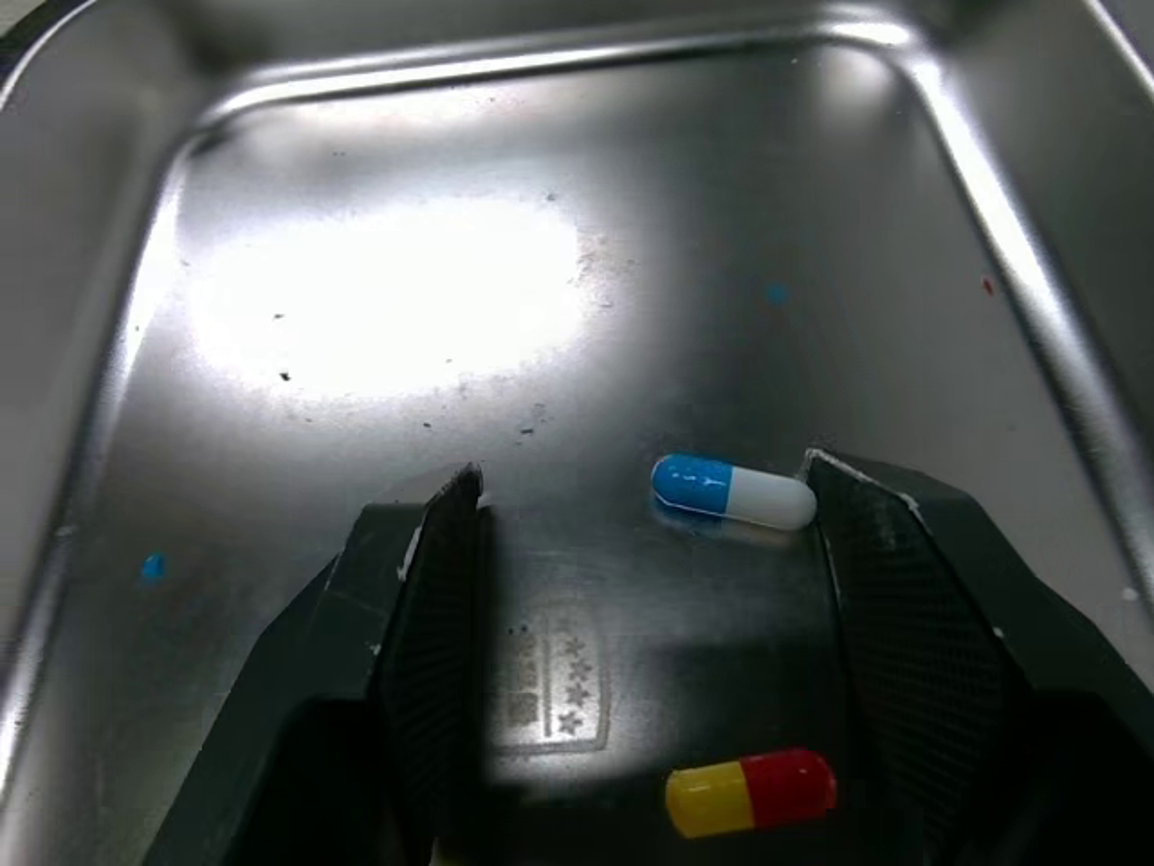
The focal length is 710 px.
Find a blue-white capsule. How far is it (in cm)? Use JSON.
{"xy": [731, 491], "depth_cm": 9.9}
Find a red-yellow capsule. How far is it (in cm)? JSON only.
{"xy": [749, 792], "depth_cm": 8.1}
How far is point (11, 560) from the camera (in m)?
0.099
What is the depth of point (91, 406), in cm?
11.3
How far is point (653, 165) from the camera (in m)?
0.134
